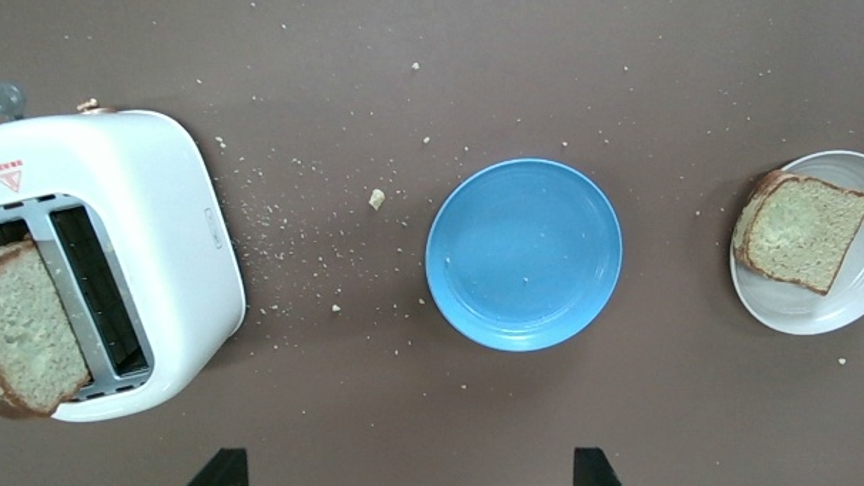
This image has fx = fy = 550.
**Question:** I need the approach-axis distance from the fingertips to the blue plate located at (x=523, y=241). Report lengths in cm. Digits only.
**Answer:** 40

**Question:** The gripper needs to line up with the toaster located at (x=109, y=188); what side-to-side move does that take, in cm? Digits only. Count right as positive.
**Answer:** -22

**Question:** How should I move — left/right, up/down — so the gripper aims at the blue plate, in cm? Digits only. Positive means right and down.
**Answer:** [9, -4]

**Question:** What is the depth gap between the gripper fingertips and the toaster, along the approach direction only, in cm? Digits only.
**Answer:** 22

